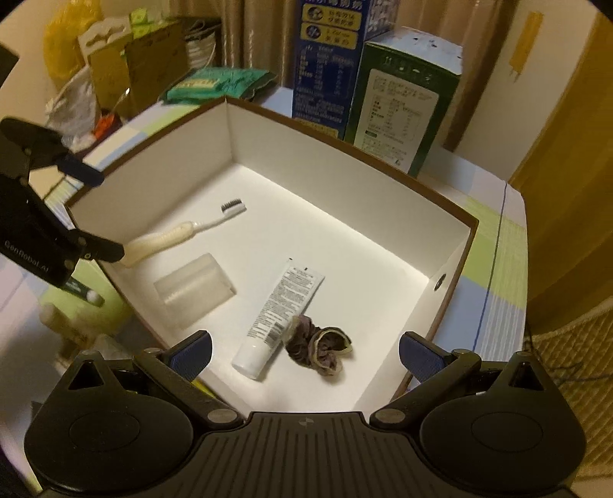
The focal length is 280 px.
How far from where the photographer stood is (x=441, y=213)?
0.254 meters

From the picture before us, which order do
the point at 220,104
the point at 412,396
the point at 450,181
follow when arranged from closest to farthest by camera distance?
the point at 412,396
the point at 220,104
the point at 450,181

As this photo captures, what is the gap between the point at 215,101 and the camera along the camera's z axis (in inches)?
12.37

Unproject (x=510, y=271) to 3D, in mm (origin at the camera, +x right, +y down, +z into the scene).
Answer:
(312, 11, 350)

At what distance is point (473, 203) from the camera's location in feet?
1.362

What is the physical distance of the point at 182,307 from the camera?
280mm

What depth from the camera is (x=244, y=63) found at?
1.292m

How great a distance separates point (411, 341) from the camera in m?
0.115

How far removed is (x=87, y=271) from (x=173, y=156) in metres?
0.192

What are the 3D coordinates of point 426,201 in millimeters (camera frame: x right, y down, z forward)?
(119, -62, 257)

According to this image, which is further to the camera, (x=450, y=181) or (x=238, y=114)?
(x=450, y=181)

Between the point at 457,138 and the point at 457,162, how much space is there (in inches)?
36.17

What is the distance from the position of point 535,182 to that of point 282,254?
1.702 ft

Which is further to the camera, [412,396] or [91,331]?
[91,331]

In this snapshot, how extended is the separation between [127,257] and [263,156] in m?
0.221

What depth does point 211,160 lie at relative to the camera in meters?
0.372

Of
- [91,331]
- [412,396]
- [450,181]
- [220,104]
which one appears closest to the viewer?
[412,396]

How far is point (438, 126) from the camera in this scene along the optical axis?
31.3cm

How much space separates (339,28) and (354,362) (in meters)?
0.392

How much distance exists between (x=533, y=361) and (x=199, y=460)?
0.320ft

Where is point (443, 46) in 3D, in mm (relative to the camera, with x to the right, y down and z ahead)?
(226, -357, 322)

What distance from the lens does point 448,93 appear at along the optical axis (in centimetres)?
26.9

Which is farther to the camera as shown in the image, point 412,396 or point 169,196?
point 169,196
